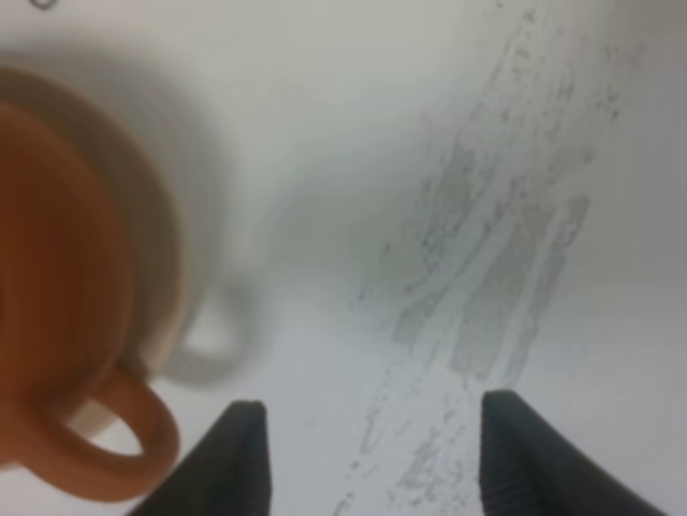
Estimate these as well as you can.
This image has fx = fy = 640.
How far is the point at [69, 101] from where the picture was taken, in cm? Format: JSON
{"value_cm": 17.4}
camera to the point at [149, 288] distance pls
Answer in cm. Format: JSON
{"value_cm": 17.8}
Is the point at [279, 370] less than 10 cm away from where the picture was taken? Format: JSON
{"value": false}
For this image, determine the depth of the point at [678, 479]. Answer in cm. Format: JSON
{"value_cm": 20.0}
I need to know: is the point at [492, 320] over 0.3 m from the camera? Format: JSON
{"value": false}
